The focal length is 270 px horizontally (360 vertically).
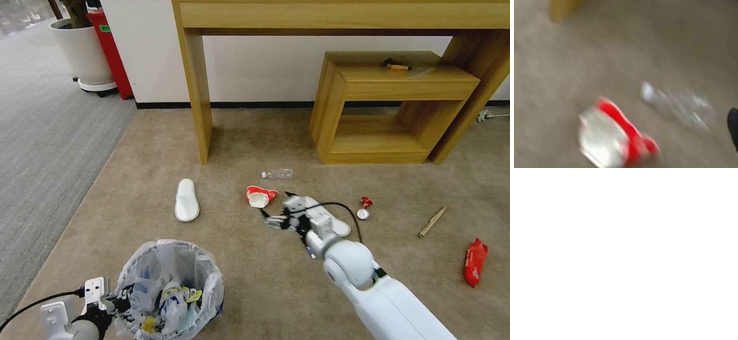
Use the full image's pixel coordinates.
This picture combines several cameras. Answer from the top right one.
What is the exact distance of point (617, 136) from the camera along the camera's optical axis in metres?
0.48

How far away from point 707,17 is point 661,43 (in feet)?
0.90

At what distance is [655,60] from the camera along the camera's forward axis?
0.78 meters

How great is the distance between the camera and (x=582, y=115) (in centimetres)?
58.1

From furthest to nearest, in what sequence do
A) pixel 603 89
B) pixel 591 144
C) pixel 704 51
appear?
pixel 704 51
pixel 603 89
pixel 591 144

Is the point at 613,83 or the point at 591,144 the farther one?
the point at 613,83

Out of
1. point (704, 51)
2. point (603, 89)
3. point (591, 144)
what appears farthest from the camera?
point (704, 51)

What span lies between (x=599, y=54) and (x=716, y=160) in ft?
1.20

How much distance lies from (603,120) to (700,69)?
0.40m

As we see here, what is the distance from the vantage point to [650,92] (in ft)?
2.08

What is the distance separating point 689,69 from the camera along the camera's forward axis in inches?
30.80

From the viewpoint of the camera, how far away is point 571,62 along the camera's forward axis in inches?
27.24

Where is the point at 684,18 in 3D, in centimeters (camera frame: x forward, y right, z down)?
(98.4, 20.5, -17.1)

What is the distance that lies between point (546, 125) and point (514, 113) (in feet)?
0.24

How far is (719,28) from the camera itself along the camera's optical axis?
98.7cm

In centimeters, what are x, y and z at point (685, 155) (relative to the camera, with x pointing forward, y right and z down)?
(57.1, 12.6, 11.6)

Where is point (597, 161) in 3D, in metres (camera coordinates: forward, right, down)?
(0.488, -0.054, 0.109)

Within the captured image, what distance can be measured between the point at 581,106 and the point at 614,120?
0.10 meters

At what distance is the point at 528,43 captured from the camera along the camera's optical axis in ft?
2.31

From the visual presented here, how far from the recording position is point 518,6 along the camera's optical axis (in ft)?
2.67

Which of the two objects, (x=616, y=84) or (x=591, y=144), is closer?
(x=591, y=144)

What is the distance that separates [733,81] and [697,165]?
0.31 metres
